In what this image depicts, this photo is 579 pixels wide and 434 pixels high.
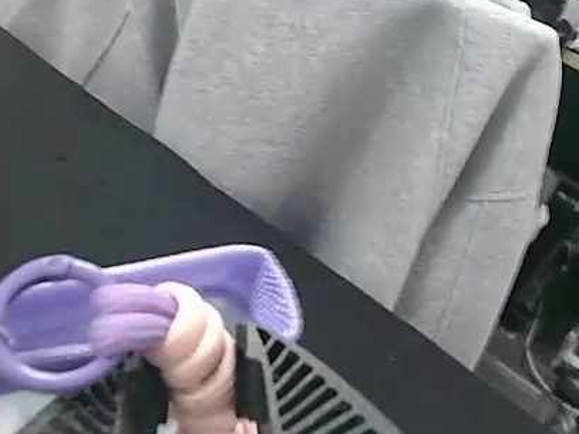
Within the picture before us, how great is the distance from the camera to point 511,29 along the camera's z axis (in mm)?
457

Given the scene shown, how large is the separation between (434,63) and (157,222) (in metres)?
0.228

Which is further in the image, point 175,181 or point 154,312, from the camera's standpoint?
point 175,181

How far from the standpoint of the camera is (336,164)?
529 mm

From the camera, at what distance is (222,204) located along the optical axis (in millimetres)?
475

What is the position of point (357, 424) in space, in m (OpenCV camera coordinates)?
(0.010, 0.031, 0.097)

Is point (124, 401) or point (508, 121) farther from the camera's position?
point (508, 121)

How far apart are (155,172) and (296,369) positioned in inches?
15.04

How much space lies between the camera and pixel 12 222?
15.59 inches

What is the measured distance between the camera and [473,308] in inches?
20.80

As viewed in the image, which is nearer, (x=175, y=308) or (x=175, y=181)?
(x=175, y=308)

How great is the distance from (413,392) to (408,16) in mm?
259

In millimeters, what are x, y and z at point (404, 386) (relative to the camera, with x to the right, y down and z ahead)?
(72, 106, 406)

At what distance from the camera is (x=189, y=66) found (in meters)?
0.544

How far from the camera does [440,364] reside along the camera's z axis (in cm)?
42.8

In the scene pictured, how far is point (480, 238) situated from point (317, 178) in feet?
0.446

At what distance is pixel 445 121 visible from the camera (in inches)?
18.84

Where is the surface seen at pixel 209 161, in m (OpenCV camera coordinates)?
(-0.069, -0.048, 0.557)

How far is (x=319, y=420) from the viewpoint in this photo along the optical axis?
0.326 feet

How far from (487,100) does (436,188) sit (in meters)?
0.072

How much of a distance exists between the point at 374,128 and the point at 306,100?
58mm
